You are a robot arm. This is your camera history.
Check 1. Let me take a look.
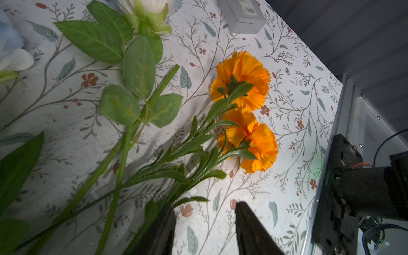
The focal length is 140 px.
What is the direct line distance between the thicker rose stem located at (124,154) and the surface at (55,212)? about 62 mm
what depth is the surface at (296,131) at about 246 mm
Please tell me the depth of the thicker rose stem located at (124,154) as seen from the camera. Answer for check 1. about 138 mm
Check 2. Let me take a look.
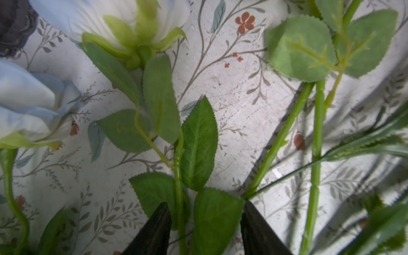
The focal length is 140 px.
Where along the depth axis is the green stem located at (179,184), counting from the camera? about 106 mm
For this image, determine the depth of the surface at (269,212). about 100 mm
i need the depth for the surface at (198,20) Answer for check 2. about 118 mm
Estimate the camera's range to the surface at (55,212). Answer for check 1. about 115 mm
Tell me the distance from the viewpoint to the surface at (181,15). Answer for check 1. about 231 mm
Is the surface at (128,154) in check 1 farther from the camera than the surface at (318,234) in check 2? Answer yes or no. yes
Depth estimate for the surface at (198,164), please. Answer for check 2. about 103 mm
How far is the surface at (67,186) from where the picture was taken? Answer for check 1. about 122 mm
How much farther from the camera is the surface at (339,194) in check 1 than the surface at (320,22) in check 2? 129 mm
